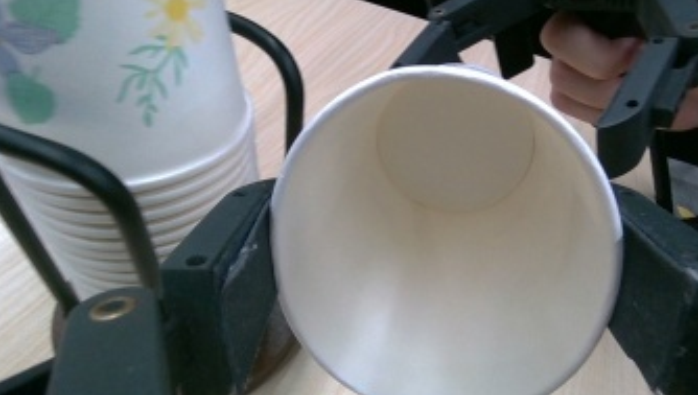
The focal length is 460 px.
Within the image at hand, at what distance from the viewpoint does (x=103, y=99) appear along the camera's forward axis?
108 mm

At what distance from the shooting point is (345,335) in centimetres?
9.4

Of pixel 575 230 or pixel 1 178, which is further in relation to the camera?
pixel 1 178

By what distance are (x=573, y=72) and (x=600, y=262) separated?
178 millimetres

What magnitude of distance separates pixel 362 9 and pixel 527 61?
13.43 inches

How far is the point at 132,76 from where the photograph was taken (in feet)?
0.355

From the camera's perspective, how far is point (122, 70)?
106 millimetres

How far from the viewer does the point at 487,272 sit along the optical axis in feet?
0.347

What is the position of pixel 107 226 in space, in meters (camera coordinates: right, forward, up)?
(-0.067, 0.132, -0.008)

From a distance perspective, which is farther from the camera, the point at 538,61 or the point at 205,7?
the point at 538,61

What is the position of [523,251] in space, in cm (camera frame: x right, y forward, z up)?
(4.0, 10.1, -1.2)

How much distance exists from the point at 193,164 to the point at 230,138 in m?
0.014

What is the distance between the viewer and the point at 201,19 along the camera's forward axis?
0.114 metres

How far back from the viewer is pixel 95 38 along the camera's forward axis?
0.100 meters

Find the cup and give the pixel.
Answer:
(454, 243)

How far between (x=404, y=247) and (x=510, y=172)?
37mm

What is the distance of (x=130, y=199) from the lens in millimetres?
112

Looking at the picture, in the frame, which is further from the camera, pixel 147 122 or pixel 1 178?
pixel 1 178
